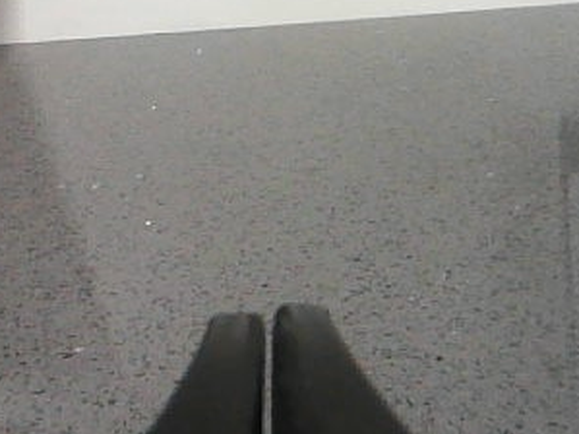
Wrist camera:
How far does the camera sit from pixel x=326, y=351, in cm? Approx. 10.5 centimeters.
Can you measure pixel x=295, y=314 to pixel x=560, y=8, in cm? Approx. 55.7 centimeters.
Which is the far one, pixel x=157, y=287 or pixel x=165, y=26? Pixel x=165, y=26.
